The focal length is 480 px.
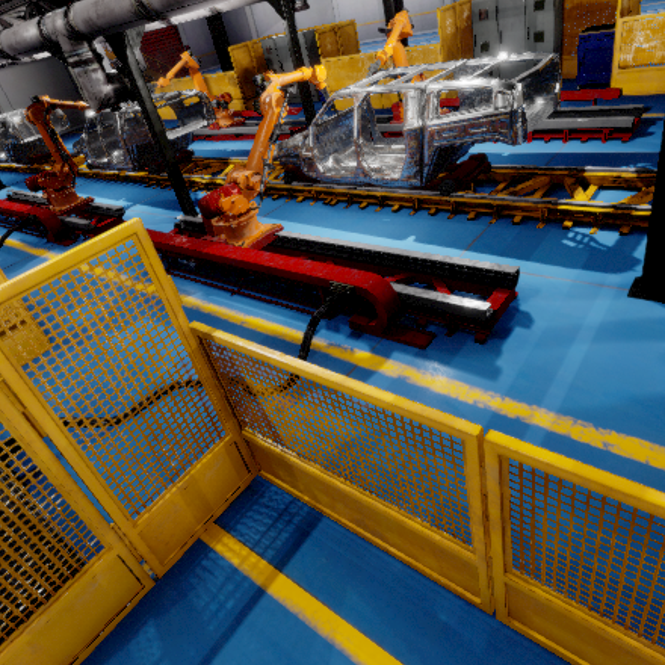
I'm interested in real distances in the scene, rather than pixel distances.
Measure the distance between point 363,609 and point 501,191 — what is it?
631 centimetres

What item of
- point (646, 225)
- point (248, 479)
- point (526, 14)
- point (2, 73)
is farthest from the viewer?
point (2, 73)

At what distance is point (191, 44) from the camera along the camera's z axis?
1396 inches

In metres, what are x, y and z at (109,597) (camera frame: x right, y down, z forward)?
(-1.40, 1.66, 3.22)

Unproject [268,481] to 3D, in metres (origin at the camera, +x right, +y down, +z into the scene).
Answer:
(-0.50, 1.16, 3.92)

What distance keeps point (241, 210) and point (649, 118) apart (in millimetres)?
7729

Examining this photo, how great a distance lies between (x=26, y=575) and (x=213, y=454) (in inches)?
48.1

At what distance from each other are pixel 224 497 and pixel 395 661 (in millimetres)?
1650

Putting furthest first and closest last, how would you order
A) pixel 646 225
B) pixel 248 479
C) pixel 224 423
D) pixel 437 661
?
pixel 646 225 > pixel 248 479 > pixel 224 423 > pixel 437 661

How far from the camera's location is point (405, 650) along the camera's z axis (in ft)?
9.15

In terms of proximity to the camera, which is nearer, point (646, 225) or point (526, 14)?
point (646, 225)

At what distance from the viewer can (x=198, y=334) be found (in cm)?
310

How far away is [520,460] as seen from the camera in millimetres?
1870

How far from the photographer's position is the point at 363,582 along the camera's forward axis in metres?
3.13

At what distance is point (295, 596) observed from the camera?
10.4 ft

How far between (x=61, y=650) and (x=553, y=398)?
148 inches

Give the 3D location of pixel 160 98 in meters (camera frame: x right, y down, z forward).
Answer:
(-3.97, -5.47, 11.02)

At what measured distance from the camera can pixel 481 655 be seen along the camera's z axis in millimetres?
2688

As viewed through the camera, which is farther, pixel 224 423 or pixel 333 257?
pixel 333 257

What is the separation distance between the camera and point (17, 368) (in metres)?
2.45

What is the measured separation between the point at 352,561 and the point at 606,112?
901 centimetres

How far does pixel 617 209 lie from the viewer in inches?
224

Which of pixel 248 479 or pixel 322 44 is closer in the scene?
pixel 248 479
